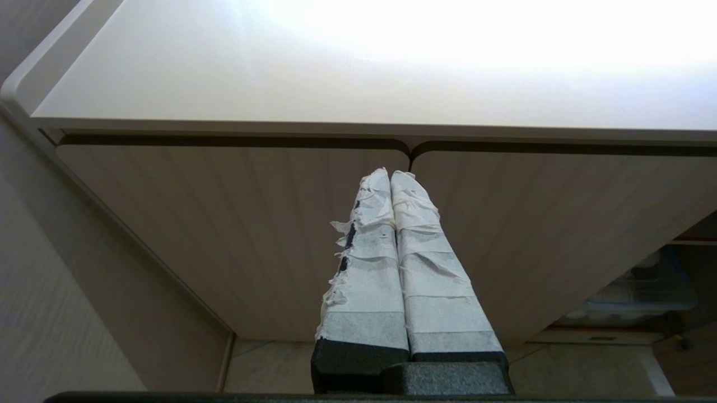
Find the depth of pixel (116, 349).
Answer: Close to 59.7 centimeters.
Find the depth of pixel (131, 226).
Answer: Close to 54.3 centimeters.
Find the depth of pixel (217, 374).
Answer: Close to 101.4 centimeters.
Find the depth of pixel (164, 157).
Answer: Close to 41.1 centimeters.
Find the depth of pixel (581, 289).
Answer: Close to 68.9 centimeters.
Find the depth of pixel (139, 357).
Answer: Close to 66.2 centimeters.
